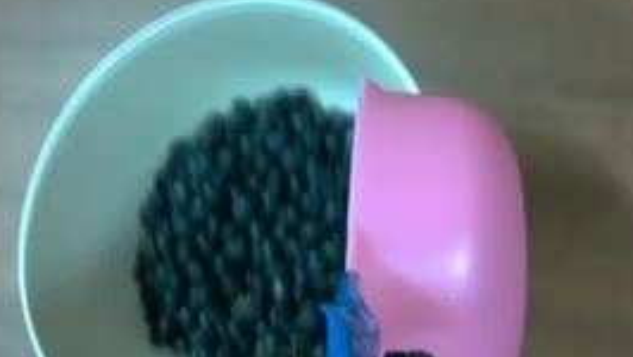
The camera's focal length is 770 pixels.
<question>Which lies at the greater depth: the spot at (315, 289) or the spot at (63, 89)?</question>
<answer>spot at (63, 89)</answer>
<question>Compared with the spot at (1, 224), is the spot at (110, 355) farther from the camera? True or false?</question>
<answer>false</answer>
<question>What's the distance to the spot at (546, 48) from the camera position in cm? Leave out the unit.</question>
<answer>35.2</answer>
<question>What is the direct line distance between the spot at (229, 63) and the spot at (63, 89) in cm? Leave out the unit.</question>
<answer>17.3</answer>
<question>How far away from the viewer does the spot at (229, 63) sit in cm? Leave out the unit.</question>
<answer>32.9</answer>
